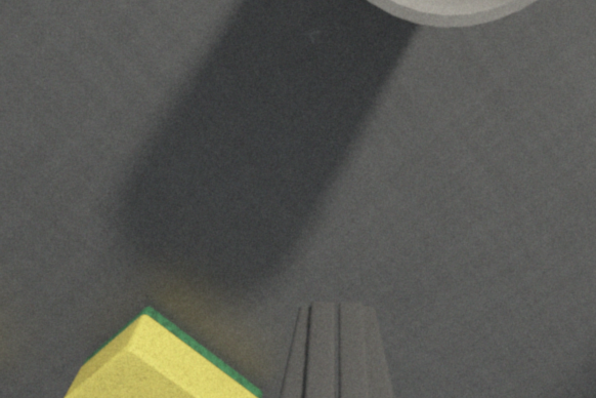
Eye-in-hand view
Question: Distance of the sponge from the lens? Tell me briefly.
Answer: Somewhere near 26.2 centimetres.

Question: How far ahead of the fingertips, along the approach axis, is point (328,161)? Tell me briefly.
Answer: 13.1 centimetres or so.

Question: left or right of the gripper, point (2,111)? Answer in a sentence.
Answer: It's left for point (2,111).

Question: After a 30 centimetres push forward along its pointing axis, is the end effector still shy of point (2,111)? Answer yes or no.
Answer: No.

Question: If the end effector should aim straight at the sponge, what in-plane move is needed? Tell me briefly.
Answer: Just 8.5 centimetres to the left and 11.8 centimetres down.

